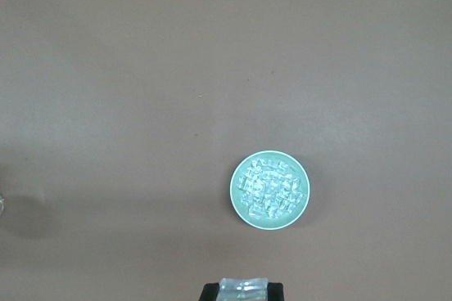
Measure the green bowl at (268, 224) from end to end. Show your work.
Actual span: about 13.7 cm
Endpoints: (270, 150), (270, 229)
Span in pixels = 229 - 150 = 79 px
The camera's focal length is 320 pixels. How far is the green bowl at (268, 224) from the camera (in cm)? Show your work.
Distance from the camera = focal length * actual span / span in pixels = 320 * 13.7 / 79 = 55.5 cm
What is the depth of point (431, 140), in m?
0.574
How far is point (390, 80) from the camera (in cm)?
56.6
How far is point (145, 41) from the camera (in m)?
0.566
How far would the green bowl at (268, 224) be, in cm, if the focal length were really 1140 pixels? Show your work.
Distance from the camera = focal length * actual span / span in pixels = 1140 * 13.7 / 79 = 197.7 cm
